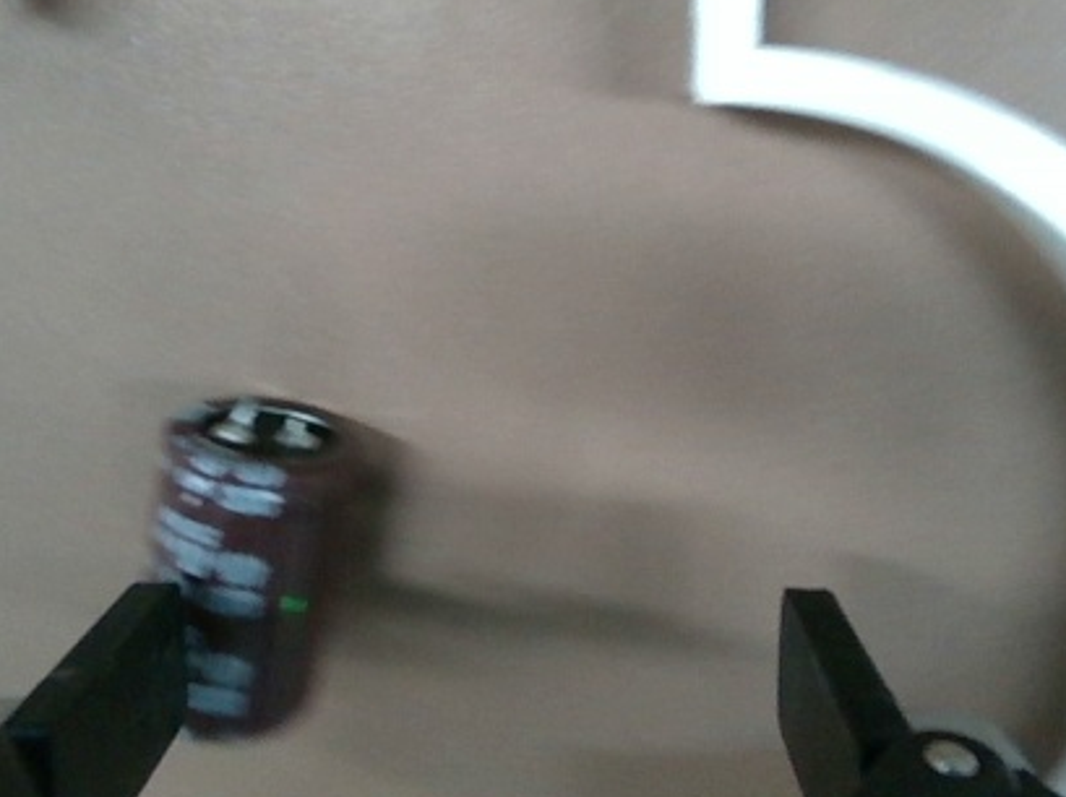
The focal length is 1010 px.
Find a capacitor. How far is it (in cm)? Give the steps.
Location: (251, 566)
Opposite edges: (233, 738), (273, 399)
Size in pixels = sqrt((273 - 233)^2 + (738 - 399)^2) = 341 px
Actual size: about 5.1 cm
Distance = focal length * actual size / size in pixels = 1010 * 5.1 / 341 = 15.1 cm
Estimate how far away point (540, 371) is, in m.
0.168
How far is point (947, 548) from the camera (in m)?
0.167
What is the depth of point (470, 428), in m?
0.170
